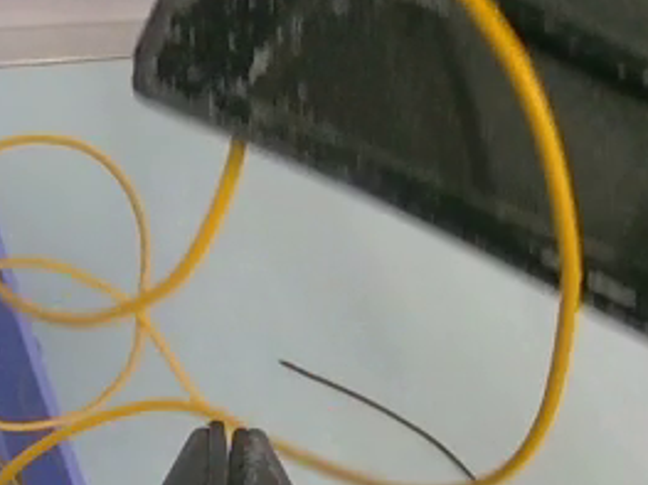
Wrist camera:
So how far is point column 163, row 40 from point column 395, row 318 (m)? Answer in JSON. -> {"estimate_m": 0.387}
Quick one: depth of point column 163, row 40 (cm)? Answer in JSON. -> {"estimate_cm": 10.8}
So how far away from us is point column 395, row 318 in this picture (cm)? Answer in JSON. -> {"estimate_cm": 48.7}
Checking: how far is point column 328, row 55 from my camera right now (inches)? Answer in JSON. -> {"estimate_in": 4.2}
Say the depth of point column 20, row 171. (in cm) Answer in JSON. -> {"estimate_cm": 43.6}
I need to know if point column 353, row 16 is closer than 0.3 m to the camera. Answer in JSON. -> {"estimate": true}
